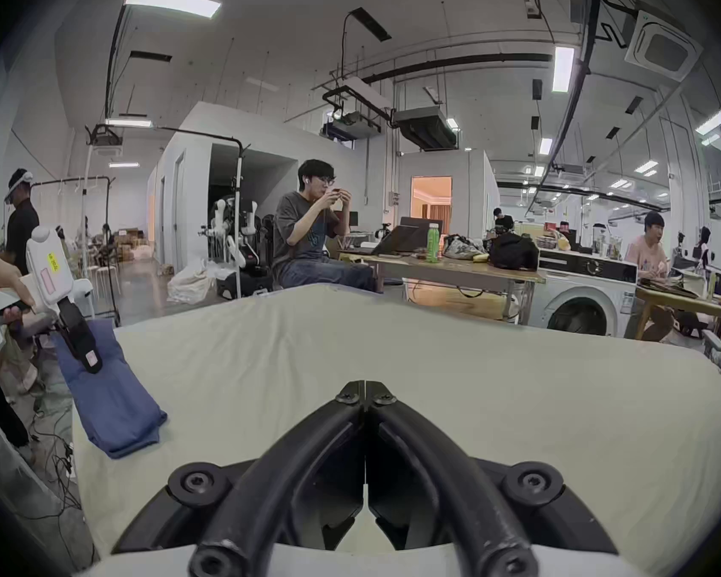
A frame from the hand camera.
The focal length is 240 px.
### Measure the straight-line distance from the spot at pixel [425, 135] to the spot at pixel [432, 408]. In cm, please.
576.8 cm

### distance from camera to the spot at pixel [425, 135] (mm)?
4627 mm or so.

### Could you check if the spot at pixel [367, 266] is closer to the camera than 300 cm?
yes

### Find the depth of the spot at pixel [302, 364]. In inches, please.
Roughly 19.6 in.

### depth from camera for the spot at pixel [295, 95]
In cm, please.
It's 494.0 cm away.

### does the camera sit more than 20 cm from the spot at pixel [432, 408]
yes

